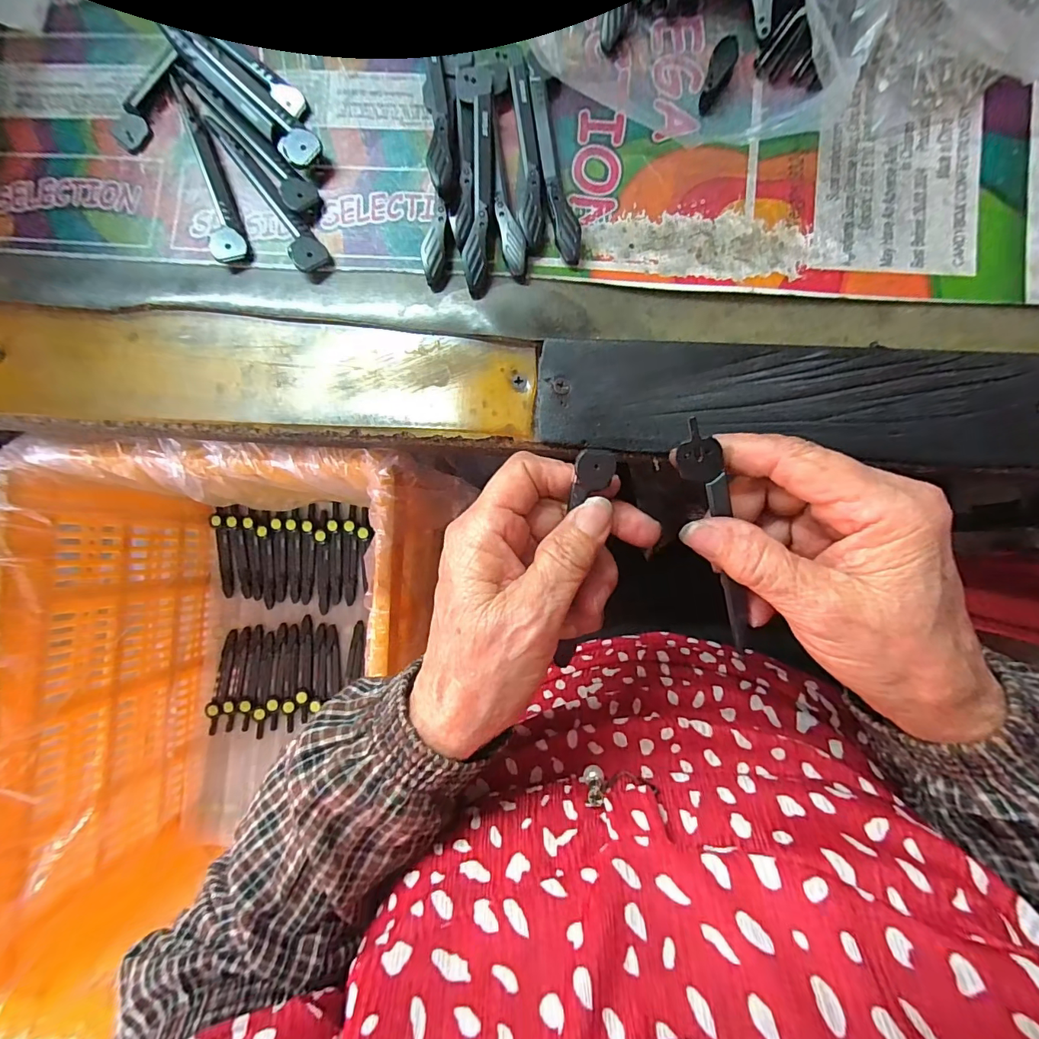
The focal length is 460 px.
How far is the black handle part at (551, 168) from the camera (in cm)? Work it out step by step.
Opposite edges: (532, 66), (575, 267)
Actual span ≈ 9.7 cm
Span in the image = √((575 − 532)² + (267 − 66)²) = 206 px
Distance = focal length × actual span / span in the image = 460 × 9.7 / 206 = 21.7 cm
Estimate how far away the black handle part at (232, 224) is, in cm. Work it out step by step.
Opposite edges: (176, 76), (223, 264)
Actual span ≈ 9.8 cm
Span in the image = √((223 − 176)² + (264 − 76)²) = 194 px
Distance = focal length × actual span / span in the image = 460 × 9.8 / 194 = 23.2 cm
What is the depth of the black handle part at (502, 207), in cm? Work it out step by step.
Opposite edges: (493, 118), (522, 281)
Actual span ≈ 7.9 cm
Span in the image = √((522 − 493)² + (281 − 118)²) = 166 px
Distance = focal length × actual span / span in the image = 460 × 7.9 / 166 = 21.9 cm
